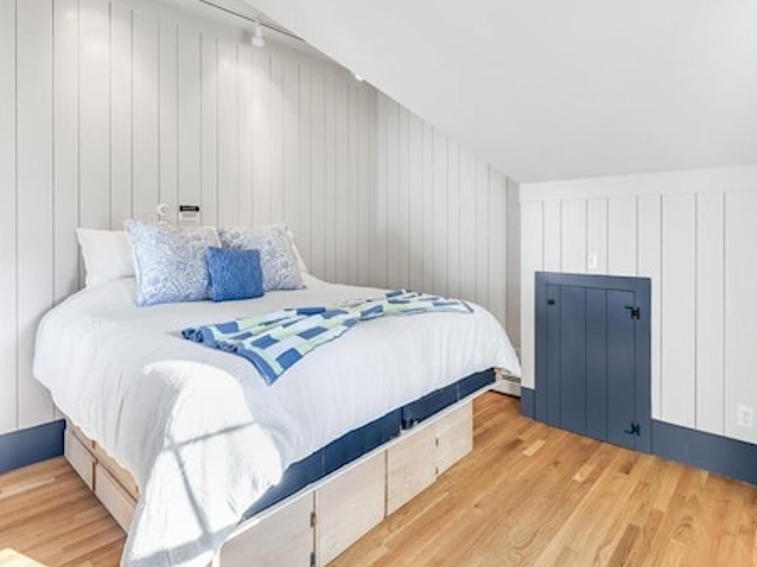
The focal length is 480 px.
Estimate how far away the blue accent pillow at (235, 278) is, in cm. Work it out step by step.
Edges: (207, 273), (263, 273)
Physical span ~ 31.1 cm
Span in the image = 263 - 207 = 56 px
Depth = focal length * physical span / span in the image = 480 * 31.1 / 56 = 266.6 cm
